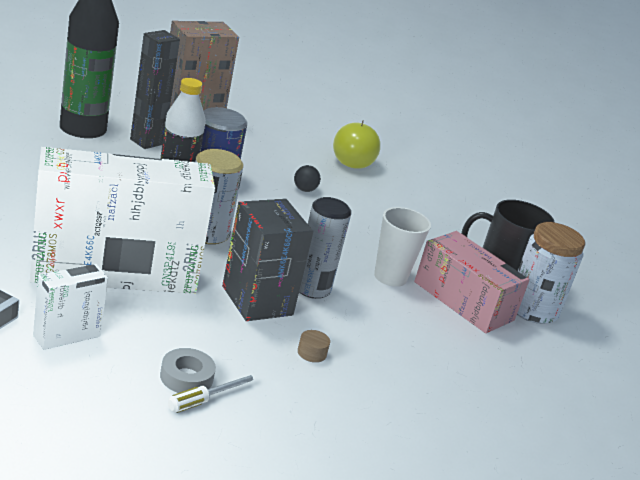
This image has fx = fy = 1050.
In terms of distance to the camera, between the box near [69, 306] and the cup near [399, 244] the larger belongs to the cup.
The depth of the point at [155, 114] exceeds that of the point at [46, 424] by 0.55m.
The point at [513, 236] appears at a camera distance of 1.50m.
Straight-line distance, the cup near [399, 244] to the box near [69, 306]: 0.47m.
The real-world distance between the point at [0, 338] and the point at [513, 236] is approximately 0.71m.
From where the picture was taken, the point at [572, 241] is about 1.44m away.
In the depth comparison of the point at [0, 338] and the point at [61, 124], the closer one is the point at [0, 338].
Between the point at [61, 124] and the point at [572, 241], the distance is 0.82m.
